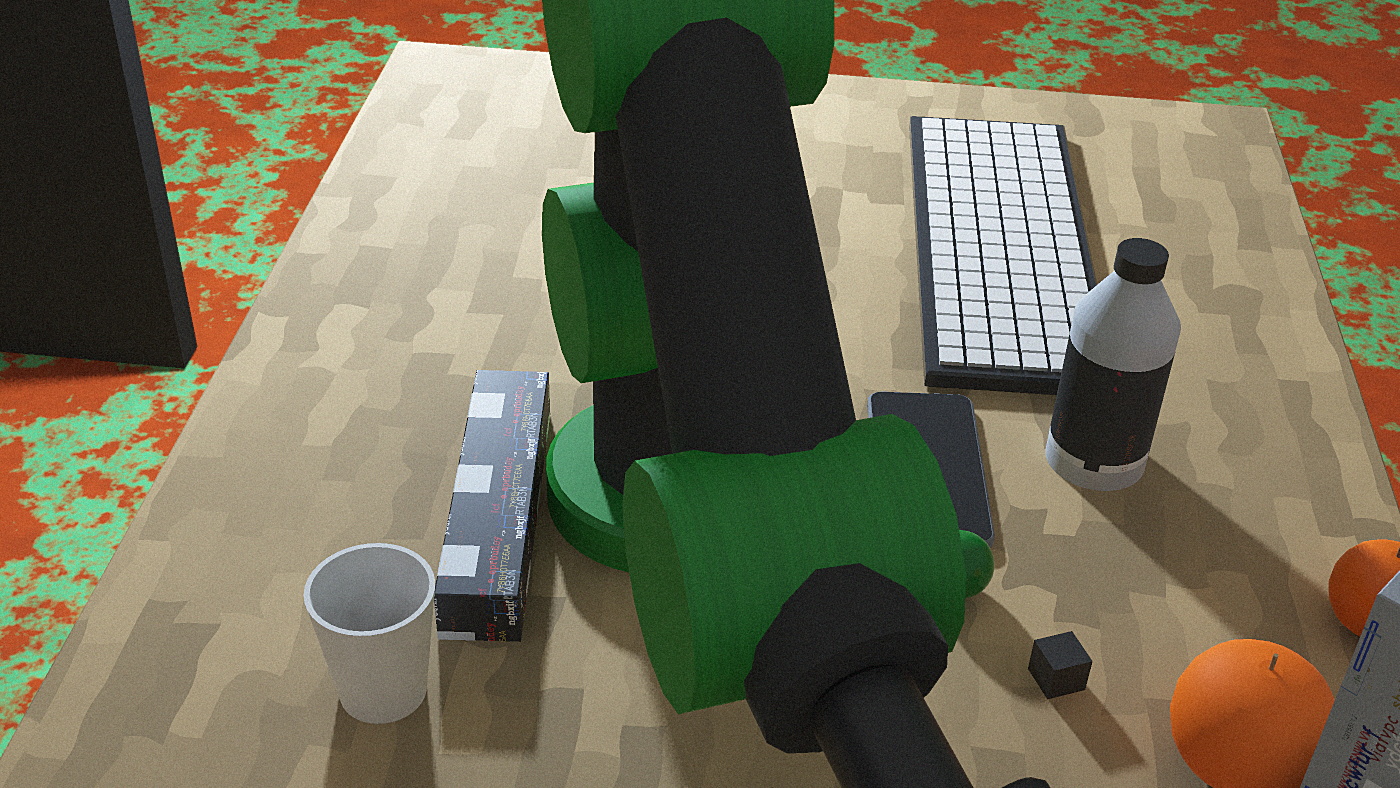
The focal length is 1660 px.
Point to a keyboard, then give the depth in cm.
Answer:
[996, 252], 123.6 cm

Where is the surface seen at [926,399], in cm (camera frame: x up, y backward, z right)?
(-0.4, -111.0, 15.2)

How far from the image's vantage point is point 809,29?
2.554 ft

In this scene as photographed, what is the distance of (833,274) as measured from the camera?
1.237 meters

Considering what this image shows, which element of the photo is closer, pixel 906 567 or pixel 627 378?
pixel 906 567

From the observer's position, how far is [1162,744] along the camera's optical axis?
2.934ft

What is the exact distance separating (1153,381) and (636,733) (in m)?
0.380

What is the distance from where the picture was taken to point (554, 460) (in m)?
1.009

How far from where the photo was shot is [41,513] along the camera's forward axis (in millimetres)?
1899

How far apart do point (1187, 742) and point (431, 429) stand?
1.673 ft

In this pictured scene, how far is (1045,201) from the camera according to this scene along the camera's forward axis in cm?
129.5

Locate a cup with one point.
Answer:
[372,601]

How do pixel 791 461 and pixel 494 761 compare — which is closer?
pixel 791 461

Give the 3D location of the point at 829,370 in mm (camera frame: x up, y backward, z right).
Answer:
(10, -714, 56)

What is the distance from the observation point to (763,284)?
716 millimetres

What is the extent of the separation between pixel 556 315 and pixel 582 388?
17.5cm

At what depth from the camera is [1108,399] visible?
1011 mm

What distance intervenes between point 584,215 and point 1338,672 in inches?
19.54

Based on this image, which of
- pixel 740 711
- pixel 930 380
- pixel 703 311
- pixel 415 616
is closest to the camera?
pixel 703 311
